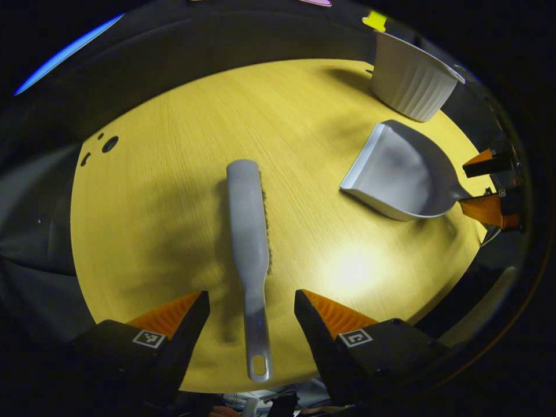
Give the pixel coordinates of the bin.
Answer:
[410,81]

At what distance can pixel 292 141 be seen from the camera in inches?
9.77

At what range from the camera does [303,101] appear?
0.285 meters

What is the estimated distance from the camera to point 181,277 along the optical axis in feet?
0.582

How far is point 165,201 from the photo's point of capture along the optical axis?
209 mm

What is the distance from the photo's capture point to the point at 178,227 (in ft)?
0.650

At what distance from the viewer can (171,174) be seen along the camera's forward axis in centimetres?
22.3

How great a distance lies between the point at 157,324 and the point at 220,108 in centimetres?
34.6

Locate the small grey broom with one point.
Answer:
(248, 231)

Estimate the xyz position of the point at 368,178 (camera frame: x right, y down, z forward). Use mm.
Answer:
(127, -48, 235)

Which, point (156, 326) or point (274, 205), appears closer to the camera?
point (156, 326)

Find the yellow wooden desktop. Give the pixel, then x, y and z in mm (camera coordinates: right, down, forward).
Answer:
[158, 191], at (-161, -28, 213)

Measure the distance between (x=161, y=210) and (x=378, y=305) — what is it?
311 mm

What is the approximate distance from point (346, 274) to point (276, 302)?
0.084m

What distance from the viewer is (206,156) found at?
234 millimetres

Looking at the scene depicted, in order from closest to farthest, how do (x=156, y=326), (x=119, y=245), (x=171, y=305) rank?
(x=156, y=326) < (x=171, y=305) < (x=119, y=245)

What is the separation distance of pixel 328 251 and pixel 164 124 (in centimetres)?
34.6

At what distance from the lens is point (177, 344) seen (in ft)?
0.193

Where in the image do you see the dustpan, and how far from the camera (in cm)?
[396, 174], 24.5 cm

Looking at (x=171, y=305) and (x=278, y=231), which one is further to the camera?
(x=278, y=231)

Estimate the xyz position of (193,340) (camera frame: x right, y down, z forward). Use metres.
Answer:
(-0.050, 0.097, 0.081)
